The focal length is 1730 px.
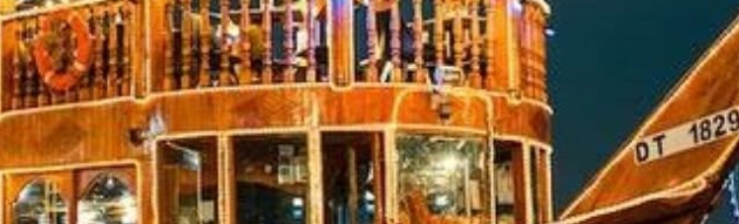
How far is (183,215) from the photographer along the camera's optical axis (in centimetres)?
933

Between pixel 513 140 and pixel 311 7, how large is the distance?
1470 millimetres

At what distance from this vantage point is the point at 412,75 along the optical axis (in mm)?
9119

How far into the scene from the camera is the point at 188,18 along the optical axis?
9.04 metres

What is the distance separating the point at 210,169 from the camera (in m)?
9.31

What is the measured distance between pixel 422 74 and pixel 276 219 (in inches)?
45.1

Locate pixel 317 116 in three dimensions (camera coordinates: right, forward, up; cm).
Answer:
(-27, 883, -2)

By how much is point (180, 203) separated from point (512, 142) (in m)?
1.87

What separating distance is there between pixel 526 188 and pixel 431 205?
2.15ft

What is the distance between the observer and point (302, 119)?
882cm

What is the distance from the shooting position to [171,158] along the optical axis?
926 cm

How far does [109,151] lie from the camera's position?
924 centimetres

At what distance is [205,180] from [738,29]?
10.3 ft

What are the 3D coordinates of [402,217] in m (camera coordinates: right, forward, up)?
(0.17, 8.97, -0.54)

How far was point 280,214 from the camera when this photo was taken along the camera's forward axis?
9373 millimetres

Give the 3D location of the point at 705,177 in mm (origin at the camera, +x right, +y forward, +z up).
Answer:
(1328, 7001, -259)

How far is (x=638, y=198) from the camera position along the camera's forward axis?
286 inches

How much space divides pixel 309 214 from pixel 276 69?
0.77 m
